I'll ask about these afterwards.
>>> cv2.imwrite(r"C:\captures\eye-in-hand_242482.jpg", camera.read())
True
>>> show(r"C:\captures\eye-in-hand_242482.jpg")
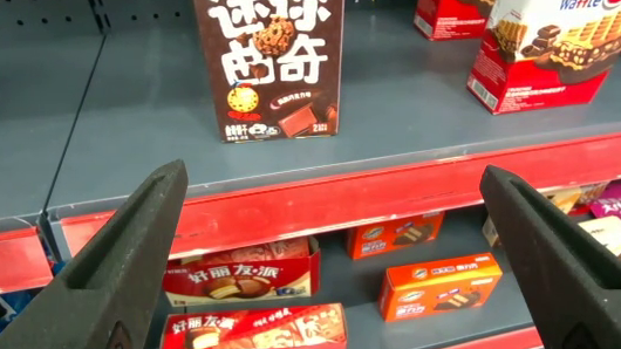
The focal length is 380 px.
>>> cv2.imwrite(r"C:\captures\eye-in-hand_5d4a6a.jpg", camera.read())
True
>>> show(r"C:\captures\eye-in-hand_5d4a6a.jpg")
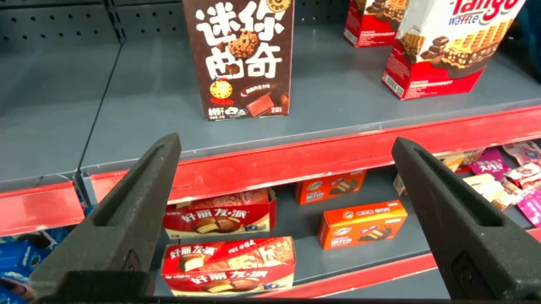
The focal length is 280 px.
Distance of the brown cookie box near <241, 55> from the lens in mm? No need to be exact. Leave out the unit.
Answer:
248
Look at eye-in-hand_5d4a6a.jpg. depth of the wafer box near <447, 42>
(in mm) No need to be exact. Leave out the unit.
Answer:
278
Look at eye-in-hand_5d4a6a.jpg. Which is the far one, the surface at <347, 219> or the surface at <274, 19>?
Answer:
surface at <347, 219>
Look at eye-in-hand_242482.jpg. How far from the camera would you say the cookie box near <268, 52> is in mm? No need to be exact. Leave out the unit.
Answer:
250
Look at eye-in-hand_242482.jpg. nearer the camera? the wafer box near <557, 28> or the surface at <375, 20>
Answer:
wafer box near <557, 28>
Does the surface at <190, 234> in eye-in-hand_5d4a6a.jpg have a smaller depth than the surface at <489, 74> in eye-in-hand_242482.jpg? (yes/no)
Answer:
No.
